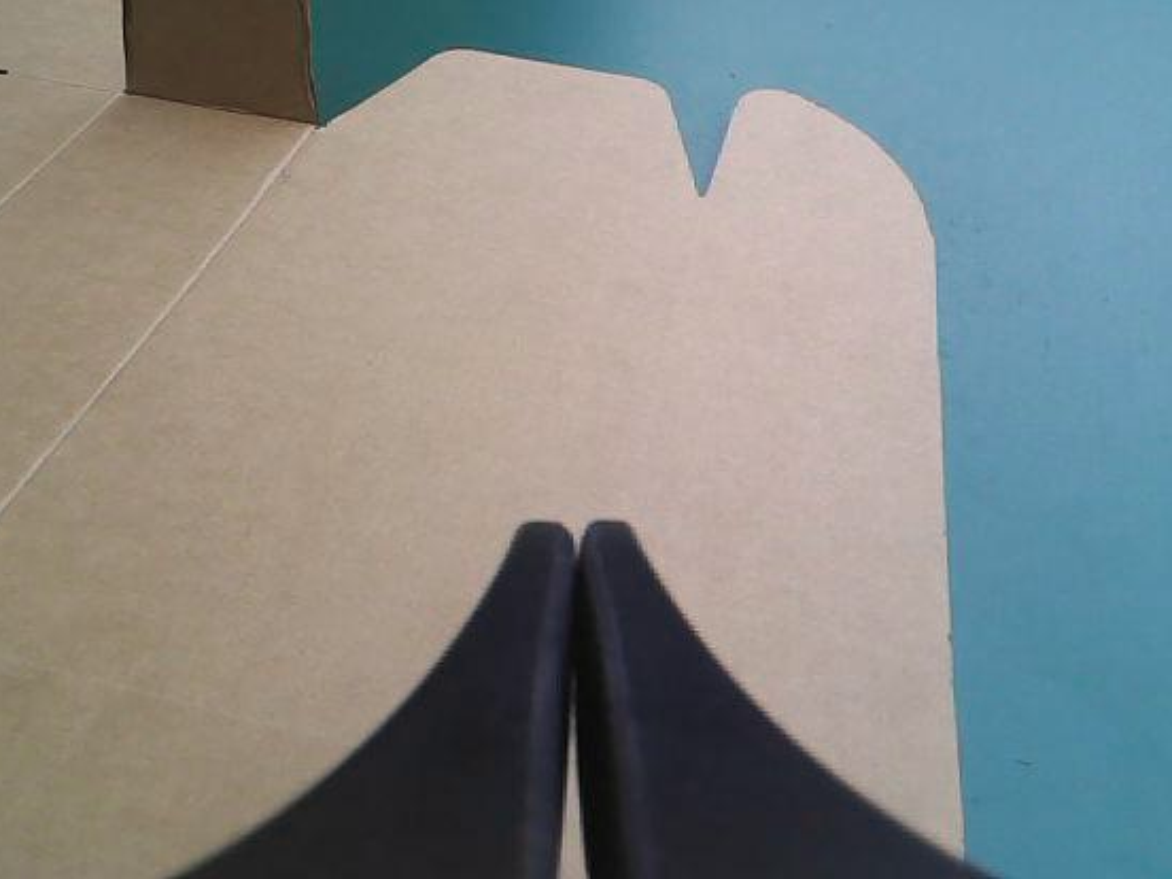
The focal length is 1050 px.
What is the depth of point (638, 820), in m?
0.065
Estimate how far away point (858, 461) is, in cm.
35.6
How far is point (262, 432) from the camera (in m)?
0.348
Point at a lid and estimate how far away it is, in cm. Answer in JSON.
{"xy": [519, 347], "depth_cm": 38.7}
